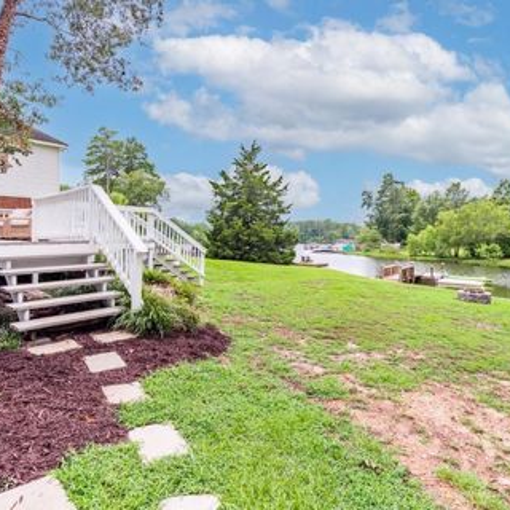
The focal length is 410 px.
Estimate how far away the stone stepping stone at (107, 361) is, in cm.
381.1
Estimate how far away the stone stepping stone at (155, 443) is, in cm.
256.2
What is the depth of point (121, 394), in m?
3.236
